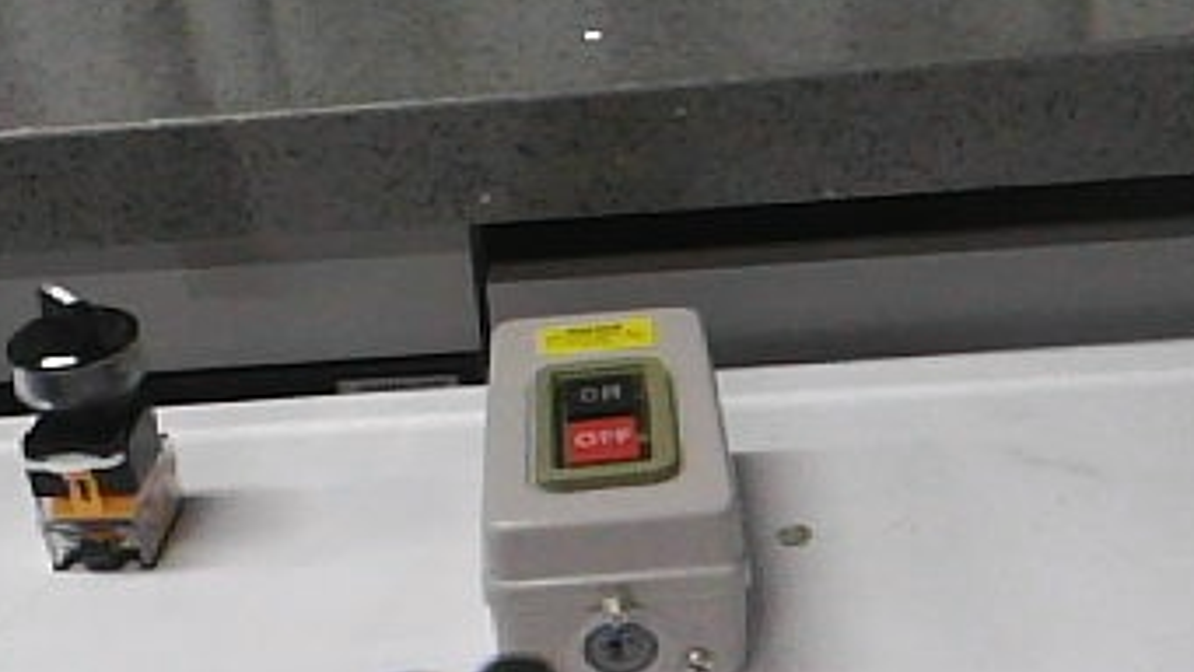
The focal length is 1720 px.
Do you know how wide the black-capped switch @ (96, 428) is? Use centimeters.
3.5
What's the range from the camera to the black-capped switch @ (96, 428)? Use centimeters.
44.6
Can u tell how long the black-capped switch @ (96, 428) is
Use centimeters.
7.6
what depth is the switch box @ (611, 502) at
Use centimeters.
37.7
